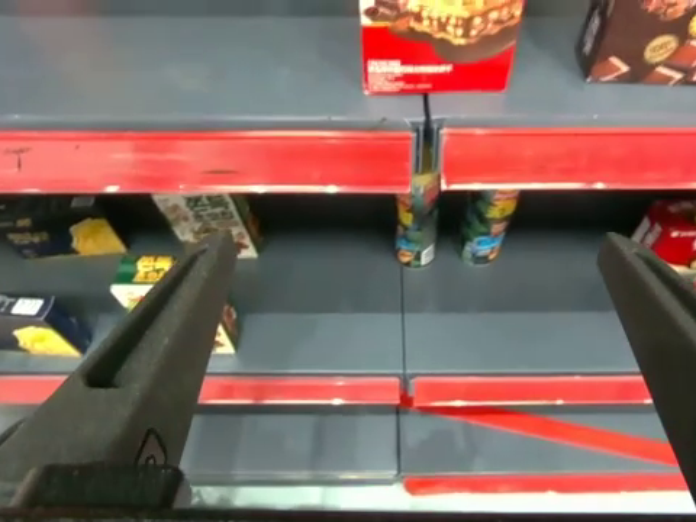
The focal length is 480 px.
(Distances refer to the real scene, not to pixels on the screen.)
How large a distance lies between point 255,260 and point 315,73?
40.1 centimetres

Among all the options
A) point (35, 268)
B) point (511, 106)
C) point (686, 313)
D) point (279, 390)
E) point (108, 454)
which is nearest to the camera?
point (108, 454)

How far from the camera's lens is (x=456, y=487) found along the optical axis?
0.851 meters

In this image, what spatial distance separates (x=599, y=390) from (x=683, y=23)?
44.1 cm

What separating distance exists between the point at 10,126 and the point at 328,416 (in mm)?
722

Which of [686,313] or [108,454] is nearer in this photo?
[108,454]

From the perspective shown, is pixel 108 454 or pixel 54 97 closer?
pixel 108 454

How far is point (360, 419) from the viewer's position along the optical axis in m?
0.899

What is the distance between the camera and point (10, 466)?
2.64 inches

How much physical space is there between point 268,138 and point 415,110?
9.6 centimetres

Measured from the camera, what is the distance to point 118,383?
3.22 inches

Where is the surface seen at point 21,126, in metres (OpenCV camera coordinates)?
(-0.212, -0.087, 0.328)

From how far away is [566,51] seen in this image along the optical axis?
0.324 metres

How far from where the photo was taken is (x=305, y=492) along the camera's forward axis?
0.901 metres

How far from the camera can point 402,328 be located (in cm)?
61.9

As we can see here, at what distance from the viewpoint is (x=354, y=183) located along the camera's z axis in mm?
322

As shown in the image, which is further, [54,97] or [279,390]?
[279,390]

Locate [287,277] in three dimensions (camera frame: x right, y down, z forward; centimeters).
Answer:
(-8.2, 2.4, 68.5)

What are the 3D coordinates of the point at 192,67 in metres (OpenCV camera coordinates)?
(-0.112, -0.141, 0.357)

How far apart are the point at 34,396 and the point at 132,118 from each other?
543mm

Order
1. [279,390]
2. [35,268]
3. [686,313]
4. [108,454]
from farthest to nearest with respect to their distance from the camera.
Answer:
[35,268] > [279,390] > [686,313] > [108,454]

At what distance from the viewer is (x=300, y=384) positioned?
598 millimetres

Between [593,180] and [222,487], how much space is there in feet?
2.894
